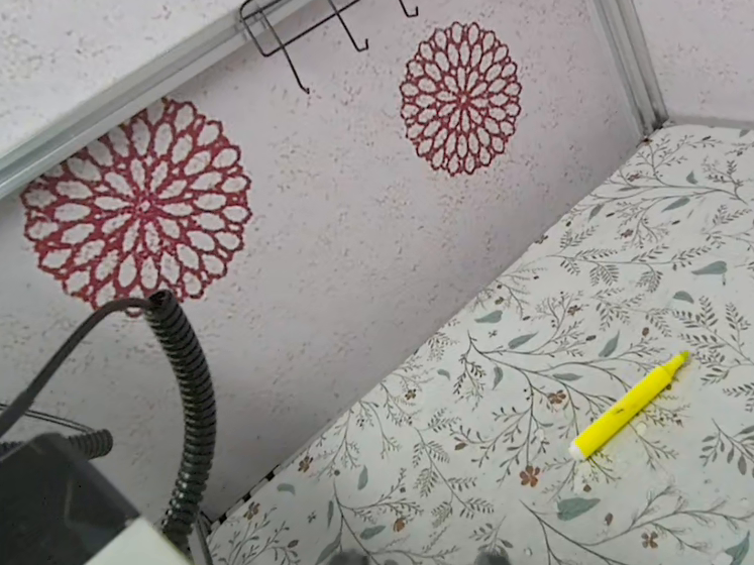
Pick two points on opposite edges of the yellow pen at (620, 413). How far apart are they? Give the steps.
Physical size ≈ 12.3 cm
Opposite edges: (574, 457), (686, 351)
Size in pixels = √((686 − 574)² + (457 − 351)²) = 154 px
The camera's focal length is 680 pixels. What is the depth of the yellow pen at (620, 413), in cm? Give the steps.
Depth = focal length × physical size / size in pixels = 680 × 12.3 / 154 = 54.3 cm
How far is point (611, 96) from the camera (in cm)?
92.2
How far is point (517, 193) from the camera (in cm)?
87.4
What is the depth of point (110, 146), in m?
0.64
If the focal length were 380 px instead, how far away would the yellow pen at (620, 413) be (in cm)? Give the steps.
Depth = focal length × physical size / size in pixels = 380 × 12.3 / 154 = 30.4 cm
